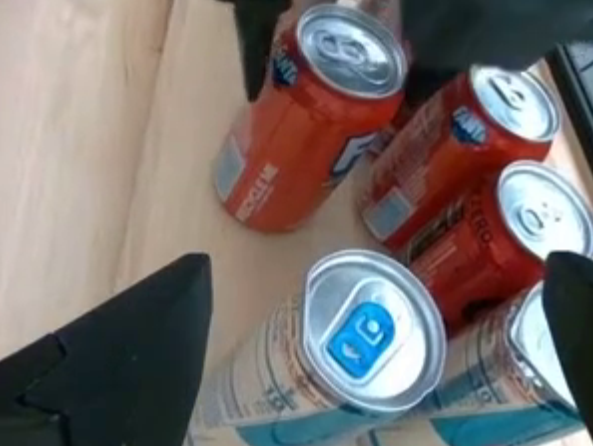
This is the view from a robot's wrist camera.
Is the red can near column 300, row 137 more than 9 cm in width?
a. Yes b. No
b
What camera-frame translation would place the red can near column 300, row 137 exactly where the blue-and-white can near column 340, row 361 is (left/right, up/down, forward/back)?
a. right by 2 cm, up by 7 cm and back by 10 cm b. right by 2 cm, down by 7 cm and back by 10 cm
b
